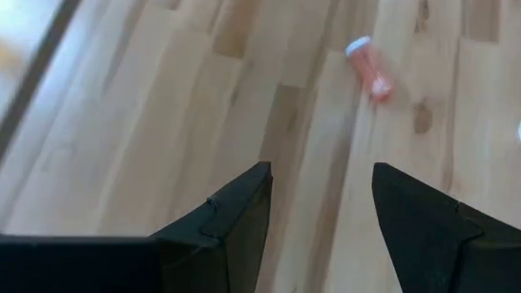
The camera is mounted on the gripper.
Would you need to subtract from the pink-red bottle at column 362, row 53's x-coordinate to reach the centre's x? Answer: Yes.
If you stood in front of the camera looking at it, would the pink-red bottle at column 362, row 53 be on your right? Answer: No.
